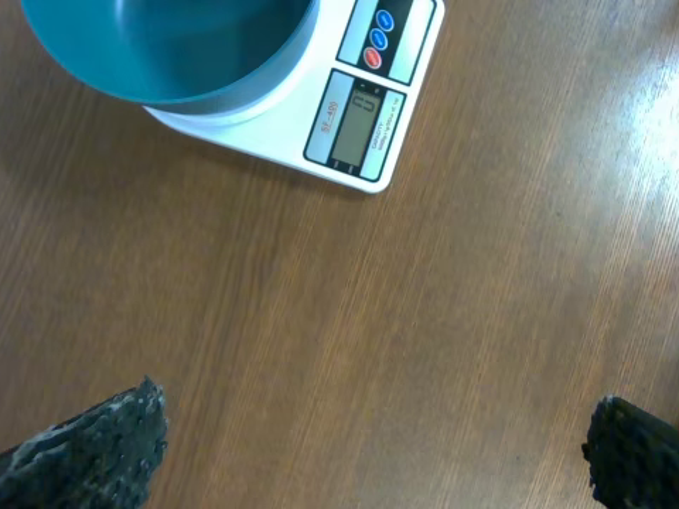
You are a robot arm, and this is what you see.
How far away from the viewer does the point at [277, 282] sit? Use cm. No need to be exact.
34 centimetres
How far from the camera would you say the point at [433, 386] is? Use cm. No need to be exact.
32 centimetres
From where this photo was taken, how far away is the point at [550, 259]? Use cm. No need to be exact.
32 centimetres
